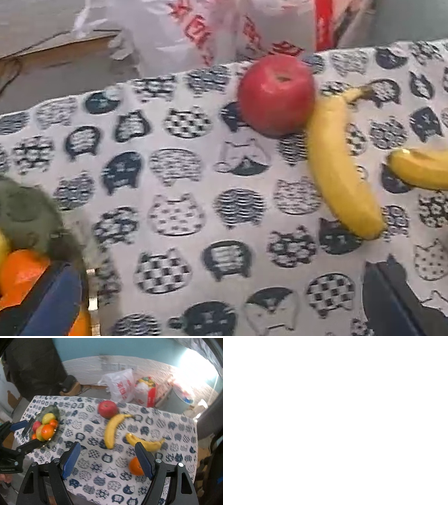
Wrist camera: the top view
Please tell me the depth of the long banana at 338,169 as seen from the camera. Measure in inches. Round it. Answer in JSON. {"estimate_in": 13}
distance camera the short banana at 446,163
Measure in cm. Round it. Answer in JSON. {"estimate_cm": 33}
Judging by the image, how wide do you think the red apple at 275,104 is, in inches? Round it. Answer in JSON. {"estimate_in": 3}
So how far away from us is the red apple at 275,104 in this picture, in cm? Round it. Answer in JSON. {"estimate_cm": 33}
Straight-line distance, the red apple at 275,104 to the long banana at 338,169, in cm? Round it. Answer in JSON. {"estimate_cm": 7}
